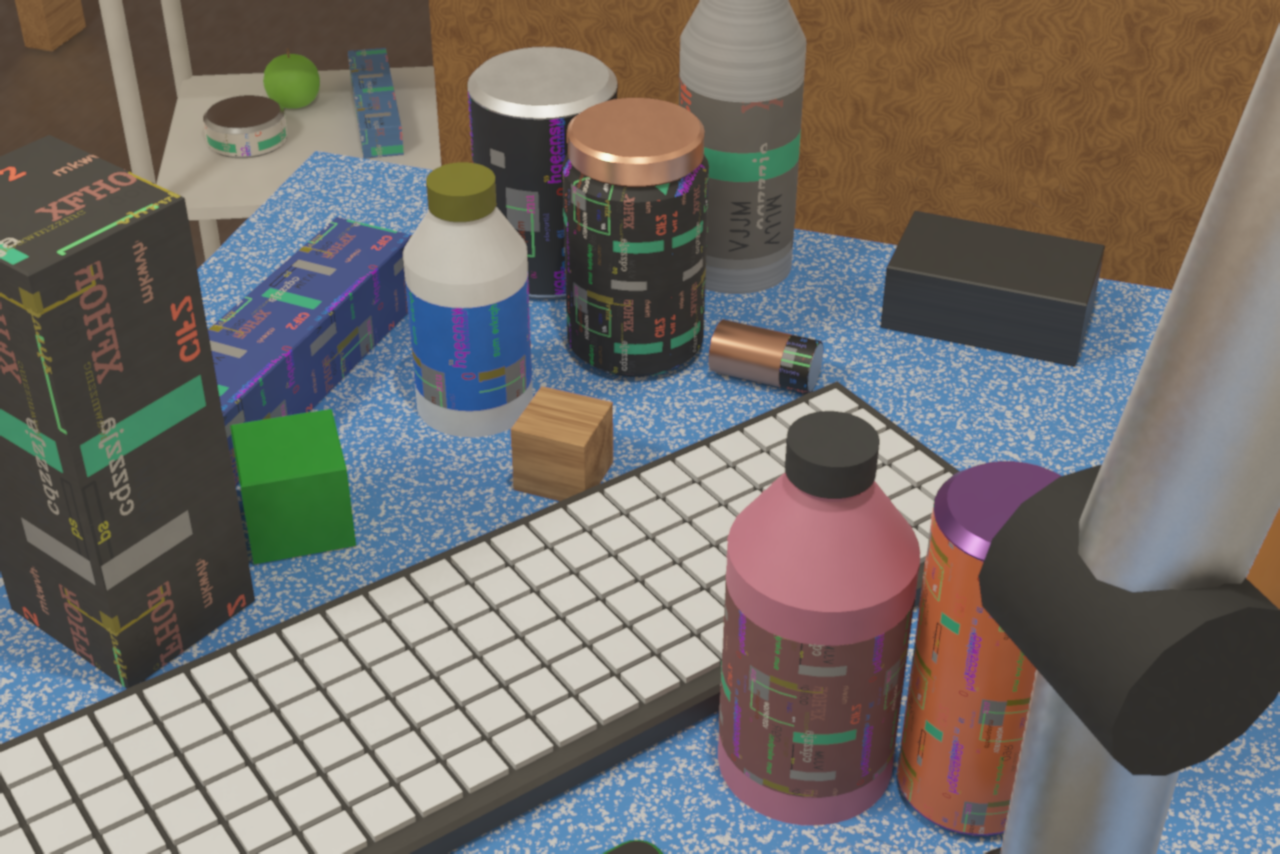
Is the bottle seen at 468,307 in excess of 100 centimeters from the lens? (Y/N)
N
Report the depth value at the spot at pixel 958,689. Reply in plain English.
The camera is 57.8 centimeters from the spot at pixel 958,689.
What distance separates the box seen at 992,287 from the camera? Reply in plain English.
That's 84.3 centimeters.
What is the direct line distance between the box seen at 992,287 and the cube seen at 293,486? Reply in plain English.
My estimate is 35.1 centimeters.
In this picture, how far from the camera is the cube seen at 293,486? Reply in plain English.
71.5 centimeters from the camera.
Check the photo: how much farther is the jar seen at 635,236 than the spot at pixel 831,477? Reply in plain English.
Roughly 24.1 centimeters farther from the camera.
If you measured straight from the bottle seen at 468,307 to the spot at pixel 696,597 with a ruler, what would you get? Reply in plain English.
Roughly 17.0 centimeters in a straight line.
